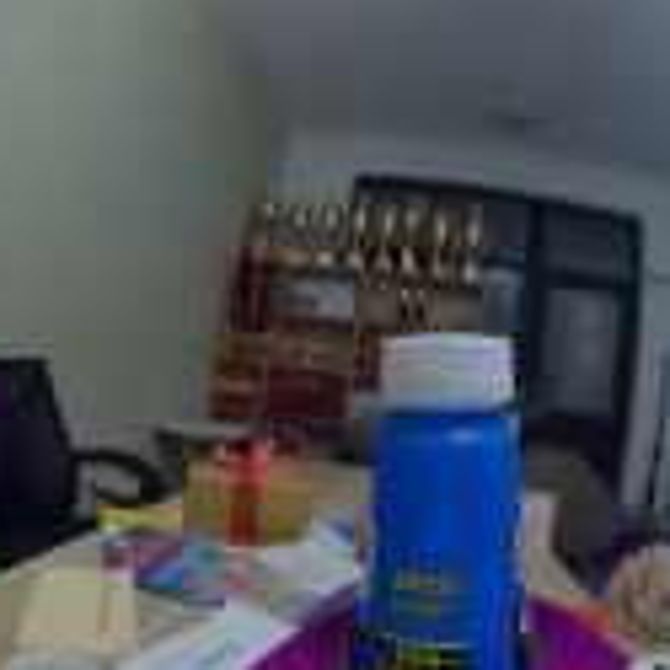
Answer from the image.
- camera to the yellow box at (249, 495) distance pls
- Around 69.9 centimeters
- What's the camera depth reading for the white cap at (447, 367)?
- Around 9.6 centimeters
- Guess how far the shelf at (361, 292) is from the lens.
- Around 323.0 centimeters
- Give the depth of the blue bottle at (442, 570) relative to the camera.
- Around 8.6 centimeters
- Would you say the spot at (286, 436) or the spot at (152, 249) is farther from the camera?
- The spot at (286, 436)
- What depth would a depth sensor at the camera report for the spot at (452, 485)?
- Around 8.9 centimeters
